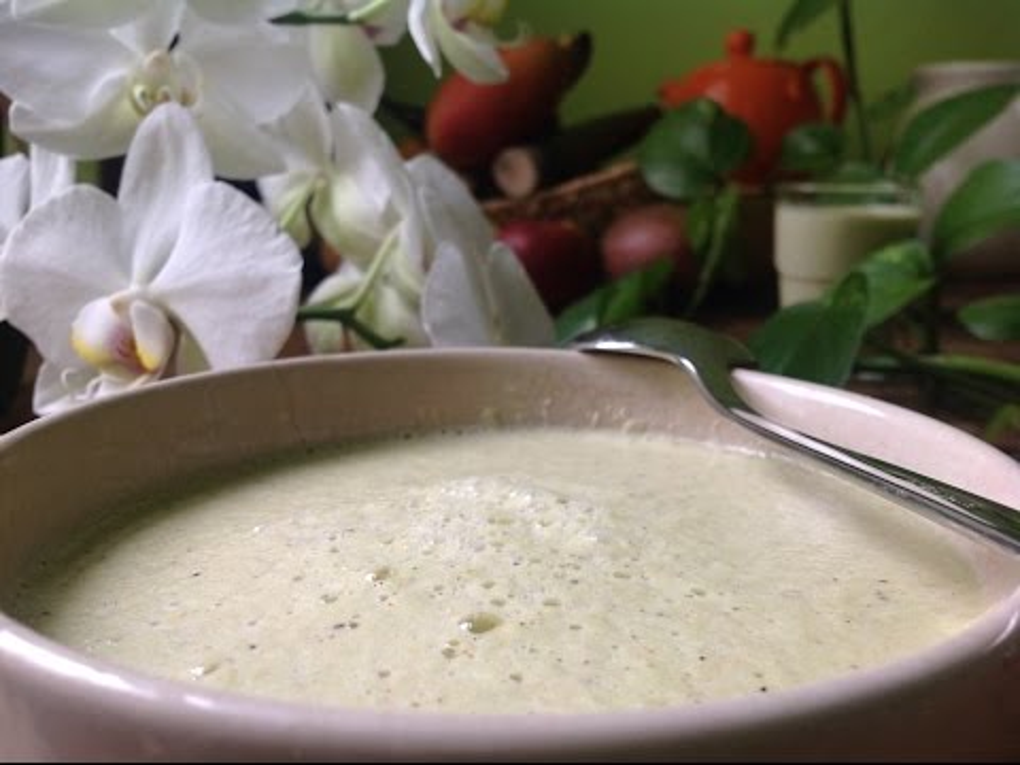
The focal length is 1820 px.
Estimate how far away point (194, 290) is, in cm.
96.8
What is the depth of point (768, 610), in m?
0.812
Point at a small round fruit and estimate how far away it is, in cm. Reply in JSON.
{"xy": [555, 258], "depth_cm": 138.1}
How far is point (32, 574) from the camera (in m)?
0.845
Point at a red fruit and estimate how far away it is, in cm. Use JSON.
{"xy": [504, 103], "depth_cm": 154.4}
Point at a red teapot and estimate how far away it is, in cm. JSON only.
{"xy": [761, 96], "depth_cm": 163.6}
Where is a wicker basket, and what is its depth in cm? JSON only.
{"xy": [581, 198], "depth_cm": 151.4}
